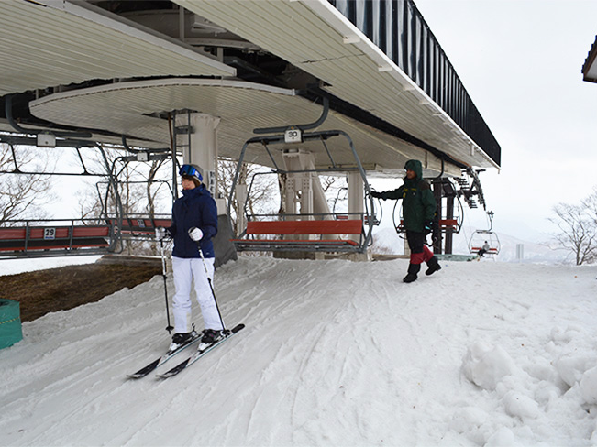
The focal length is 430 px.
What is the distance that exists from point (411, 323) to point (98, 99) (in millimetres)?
6620

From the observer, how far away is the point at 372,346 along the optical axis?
14.4 ft

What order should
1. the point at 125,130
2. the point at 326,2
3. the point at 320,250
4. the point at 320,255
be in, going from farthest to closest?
the point at 320,255 > the point at 125,130 > the point at 320,250 > the point at 326,2

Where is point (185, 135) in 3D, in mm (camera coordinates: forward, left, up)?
(9621, 2522, 1977)

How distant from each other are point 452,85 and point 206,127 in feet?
19.5

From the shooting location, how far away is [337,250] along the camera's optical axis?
6.61 meters

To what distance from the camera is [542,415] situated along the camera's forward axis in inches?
112

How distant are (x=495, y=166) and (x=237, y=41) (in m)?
16.7

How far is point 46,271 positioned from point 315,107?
31.7ft

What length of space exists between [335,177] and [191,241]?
72.7ft

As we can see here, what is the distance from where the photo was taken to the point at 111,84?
7.20 meters

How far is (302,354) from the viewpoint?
4416mm

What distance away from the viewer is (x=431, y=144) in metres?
13.4

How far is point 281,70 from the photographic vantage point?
8.71m

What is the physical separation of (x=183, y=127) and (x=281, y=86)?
2.30 metres

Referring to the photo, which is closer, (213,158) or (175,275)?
(175,275)

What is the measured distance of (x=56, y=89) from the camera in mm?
7962

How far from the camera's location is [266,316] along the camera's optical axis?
5956mm

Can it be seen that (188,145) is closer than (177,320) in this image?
No

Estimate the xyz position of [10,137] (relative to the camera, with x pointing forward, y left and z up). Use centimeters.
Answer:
(700, 473, 141)

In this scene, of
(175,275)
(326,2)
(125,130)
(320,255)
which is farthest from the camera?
(320,255)

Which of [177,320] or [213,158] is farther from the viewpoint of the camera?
[213,158]

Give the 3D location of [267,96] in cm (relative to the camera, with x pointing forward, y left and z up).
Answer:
(786, 57, 231)
